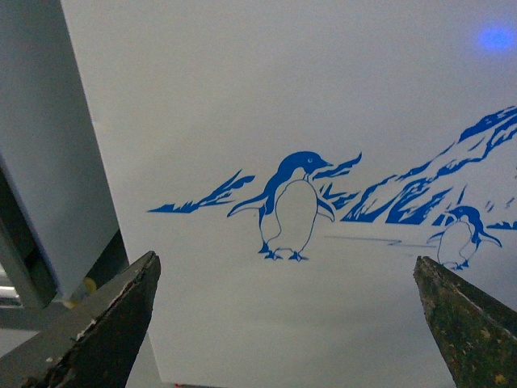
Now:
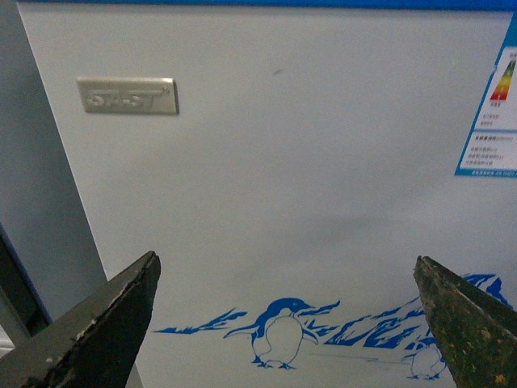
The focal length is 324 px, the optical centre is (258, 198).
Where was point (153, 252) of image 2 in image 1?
on the gripper
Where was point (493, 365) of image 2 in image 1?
on the gripper
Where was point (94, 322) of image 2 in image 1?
on the gripper
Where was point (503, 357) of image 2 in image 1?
on the gripper
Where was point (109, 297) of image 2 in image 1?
on the gripper
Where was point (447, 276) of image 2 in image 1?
on the gripper
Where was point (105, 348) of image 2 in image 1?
on the gripper
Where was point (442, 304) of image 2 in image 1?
on the gripper
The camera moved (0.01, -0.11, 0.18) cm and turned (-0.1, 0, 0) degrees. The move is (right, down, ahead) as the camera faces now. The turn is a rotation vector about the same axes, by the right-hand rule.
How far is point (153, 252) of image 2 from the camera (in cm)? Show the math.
In image 1: it moves with the camera, so can't triangulate
Depth by eye: about 9.7 cm
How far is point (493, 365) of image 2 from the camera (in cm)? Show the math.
In image 1: it moves with the camera, so can't triangulate
Depth by eye: about 7.2 cm
